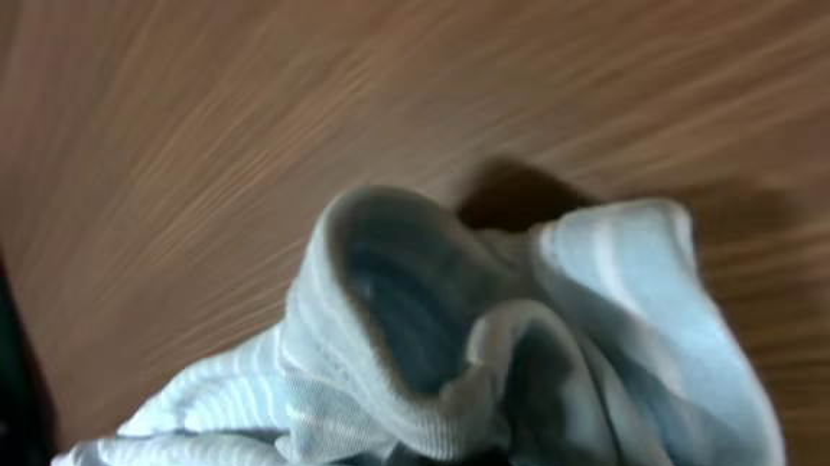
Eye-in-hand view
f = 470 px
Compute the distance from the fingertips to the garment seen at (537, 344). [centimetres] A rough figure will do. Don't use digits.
three centimetres
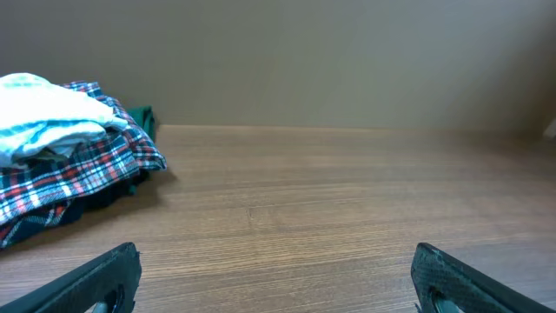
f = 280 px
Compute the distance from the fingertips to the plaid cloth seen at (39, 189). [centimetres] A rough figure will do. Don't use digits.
thirty-one centimetres
